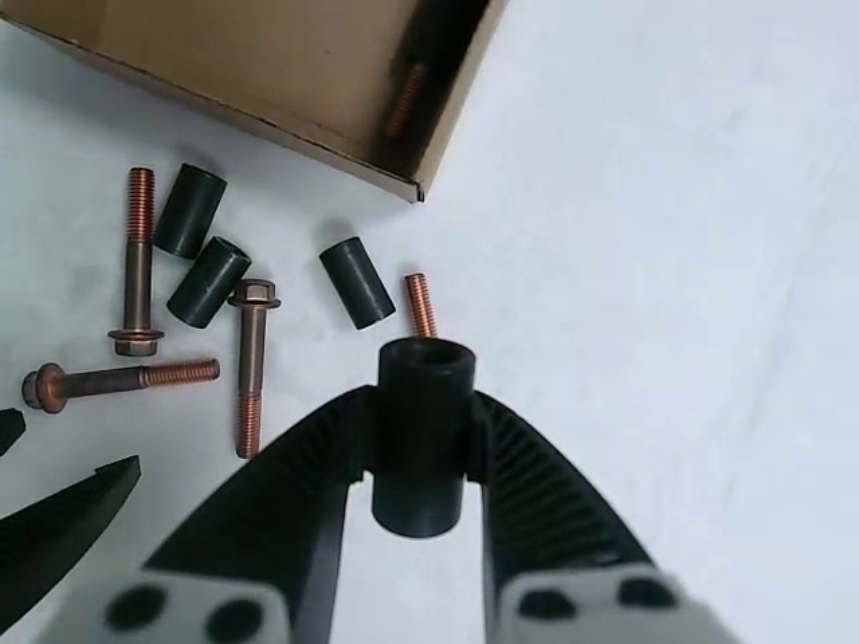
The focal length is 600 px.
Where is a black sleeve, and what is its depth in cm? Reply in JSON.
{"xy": [423, 444], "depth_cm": 12.9}
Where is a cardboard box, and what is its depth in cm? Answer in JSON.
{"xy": [254, 74], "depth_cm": 23.8}
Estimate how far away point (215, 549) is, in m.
0.09
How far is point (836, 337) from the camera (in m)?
0.25
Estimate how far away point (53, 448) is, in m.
0.26
